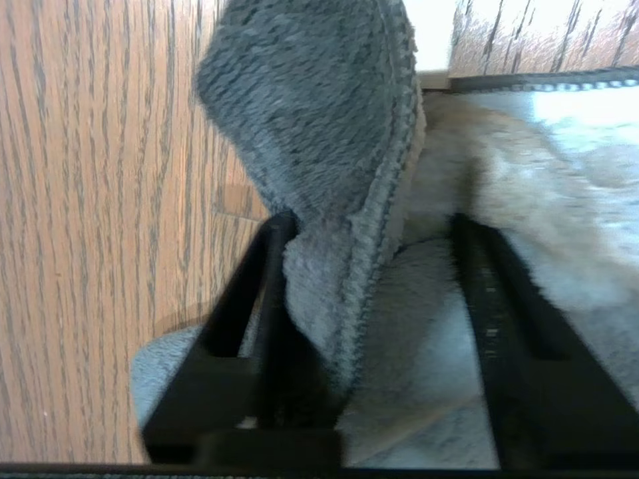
Q1. How far are point (90,420) and point (188,231) from each other? I need it in mm.
A1. 121

Q2. what depth is point (188,231) at
I need it in mm.
A2. 149

Q3. Find the real distance, not the image one, between point (188,70) and point (89,289). I need it in mm.
A3. 98

Q4. Is point (90,420) farther from the camera than point (166,223), or is it the other way around?
A4. point (90,420)

Q5. How far is point (121,116) away from point (166,223)? I need it in mm.
A5. 37

